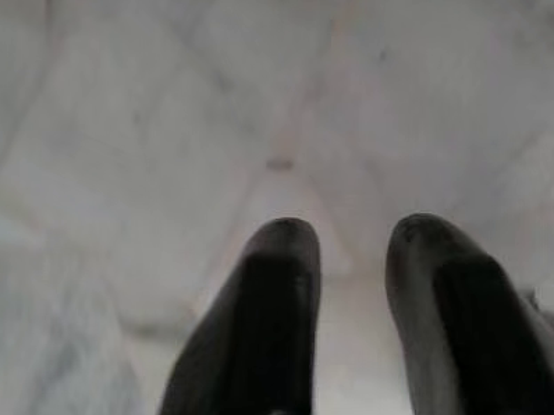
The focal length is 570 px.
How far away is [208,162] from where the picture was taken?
692 millimetres

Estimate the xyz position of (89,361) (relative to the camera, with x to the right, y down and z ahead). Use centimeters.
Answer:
(-23.1, 19.0, 71.1)

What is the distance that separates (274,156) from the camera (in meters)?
0.673

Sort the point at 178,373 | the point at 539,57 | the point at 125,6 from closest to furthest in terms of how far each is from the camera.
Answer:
1. the point at 178,373
2. the point at 539,57
3. the point at 125,6

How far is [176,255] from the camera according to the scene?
2.275 feet

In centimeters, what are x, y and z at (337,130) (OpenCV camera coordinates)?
(7.1, -9.1, 66.0)

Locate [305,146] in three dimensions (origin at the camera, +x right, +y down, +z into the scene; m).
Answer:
(0.034, -0.071, 0.666)

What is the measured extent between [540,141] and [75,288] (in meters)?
0.591

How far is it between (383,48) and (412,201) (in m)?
0.185

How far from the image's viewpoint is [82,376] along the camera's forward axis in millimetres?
711

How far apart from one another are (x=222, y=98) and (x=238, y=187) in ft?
0.372

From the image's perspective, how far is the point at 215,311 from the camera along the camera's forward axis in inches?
2.82

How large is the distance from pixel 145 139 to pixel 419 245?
67.8 centimetres

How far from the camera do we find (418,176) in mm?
642

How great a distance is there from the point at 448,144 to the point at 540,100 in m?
0.116

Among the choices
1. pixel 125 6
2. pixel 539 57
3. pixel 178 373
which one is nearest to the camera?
pixel 178 373

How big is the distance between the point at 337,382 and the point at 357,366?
2.9cm

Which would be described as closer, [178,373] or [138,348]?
[178,373]

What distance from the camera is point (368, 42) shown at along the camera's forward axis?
2.164 ft

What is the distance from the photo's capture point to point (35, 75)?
32.47 inches

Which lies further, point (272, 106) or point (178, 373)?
point (272, 106)

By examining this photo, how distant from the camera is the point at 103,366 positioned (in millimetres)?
706

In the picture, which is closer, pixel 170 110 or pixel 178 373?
pixel 178 373
